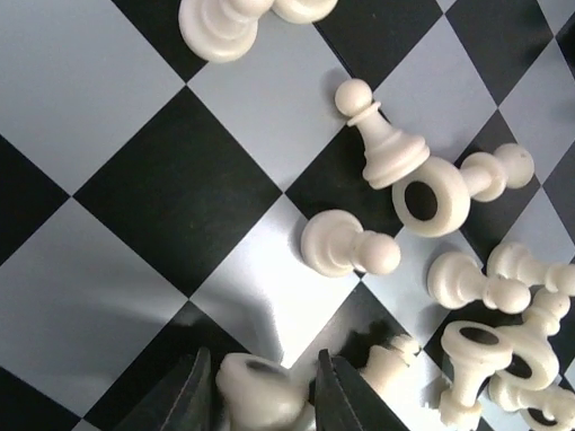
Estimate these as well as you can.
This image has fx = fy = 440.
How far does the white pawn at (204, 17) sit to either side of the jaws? It comes to 1.2 cm left.
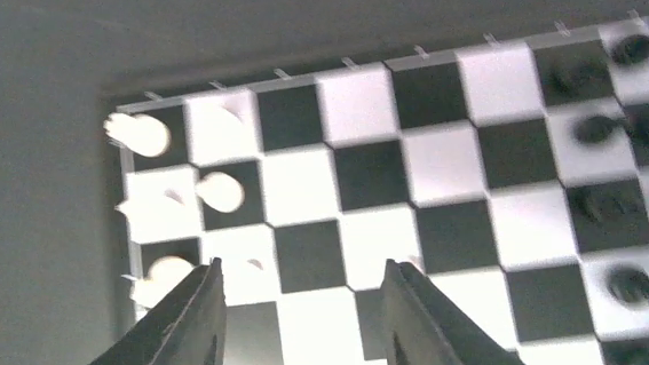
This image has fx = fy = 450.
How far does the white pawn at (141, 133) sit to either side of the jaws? It comes to 7.4 cm left.
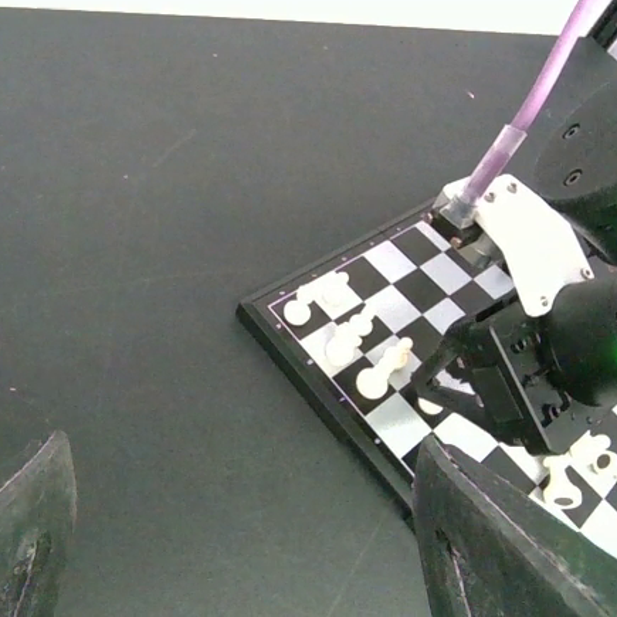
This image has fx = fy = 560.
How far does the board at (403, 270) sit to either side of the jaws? It comes to 11.7 cm right.
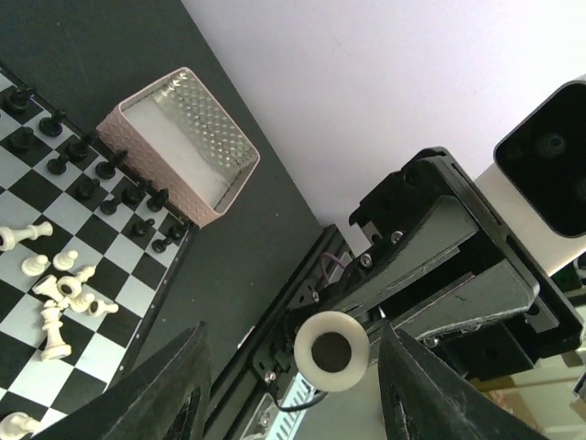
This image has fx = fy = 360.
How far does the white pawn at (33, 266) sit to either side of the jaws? It comes to 21.6 cm left.
